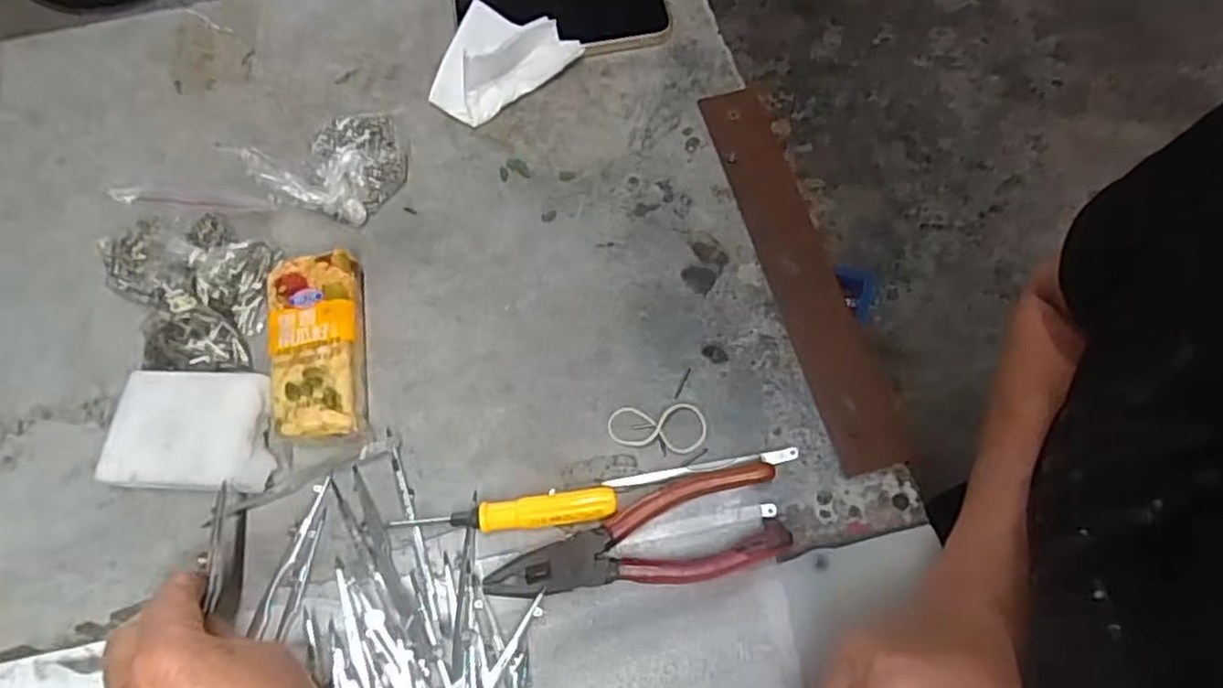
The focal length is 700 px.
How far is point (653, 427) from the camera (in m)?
0.374
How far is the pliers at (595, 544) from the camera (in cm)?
34.3
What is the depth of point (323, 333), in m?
0.373
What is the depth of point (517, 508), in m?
0.349
